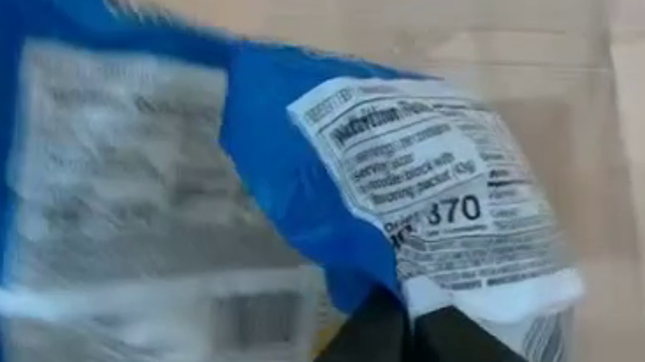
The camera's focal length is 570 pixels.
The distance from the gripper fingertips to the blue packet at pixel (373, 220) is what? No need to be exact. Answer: 2 cm
